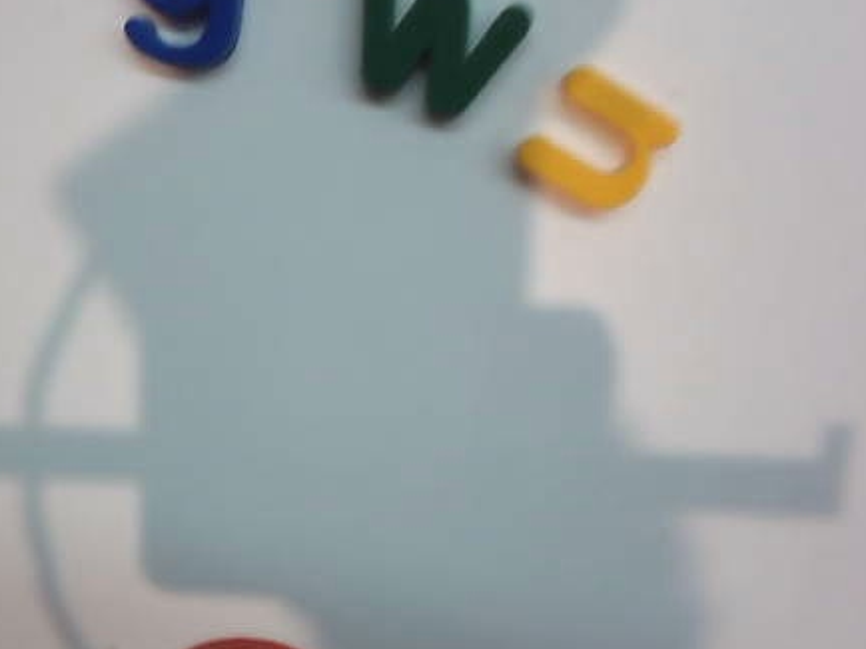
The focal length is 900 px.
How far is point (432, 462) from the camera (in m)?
0.190
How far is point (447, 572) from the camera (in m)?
0.193
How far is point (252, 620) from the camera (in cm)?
20.0
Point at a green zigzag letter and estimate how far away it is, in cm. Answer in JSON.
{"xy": [432, 36], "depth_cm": 17.1}
